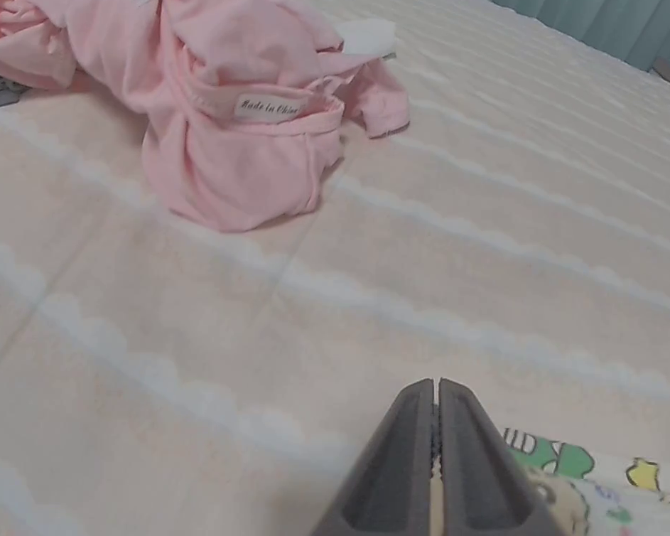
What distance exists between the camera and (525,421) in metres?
0.161

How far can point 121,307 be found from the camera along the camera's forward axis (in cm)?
17.5

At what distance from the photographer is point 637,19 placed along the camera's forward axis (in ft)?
2.713

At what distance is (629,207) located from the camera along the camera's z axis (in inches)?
11.10

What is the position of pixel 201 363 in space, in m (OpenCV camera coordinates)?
(-0.060, 0.043, 0.167)

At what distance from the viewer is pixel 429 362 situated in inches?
6.95

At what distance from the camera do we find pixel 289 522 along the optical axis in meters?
0.133

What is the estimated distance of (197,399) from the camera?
15.8 cm

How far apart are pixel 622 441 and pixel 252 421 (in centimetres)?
18.4

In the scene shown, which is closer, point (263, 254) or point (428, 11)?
point (263, 254)

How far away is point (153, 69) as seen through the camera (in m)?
0.180

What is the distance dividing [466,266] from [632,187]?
267 mm

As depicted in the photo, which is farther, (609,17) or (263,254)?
(609,17)

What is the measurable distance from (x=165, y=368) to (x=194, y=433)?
31mm

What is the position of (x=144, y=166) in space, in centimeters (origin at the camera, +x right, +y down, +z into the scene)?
(-11.8, -5.6, 21.5)

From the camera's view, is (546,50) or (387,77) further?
(546,50)

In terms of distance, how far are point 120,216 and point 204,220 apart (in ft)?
0.165

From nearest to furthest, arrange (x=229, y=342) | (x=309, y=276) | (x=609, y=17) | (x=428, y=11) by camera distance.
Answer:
(x=229, y=342)
(x=309, y=276)
(x=428, y=11)
(x=609, y=17)

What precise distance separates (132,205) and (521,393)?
236 mm

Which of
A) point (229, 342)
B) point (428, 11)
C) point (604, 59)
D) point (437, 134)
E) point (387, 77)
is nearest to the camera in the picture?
point (229, 342)

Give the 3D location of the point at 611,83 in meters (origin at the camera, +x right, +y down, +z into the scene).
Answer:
(0.558, -0.370, 0.551)

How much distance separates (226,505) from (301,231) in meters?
0.141

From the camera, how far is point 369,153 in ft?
0.878
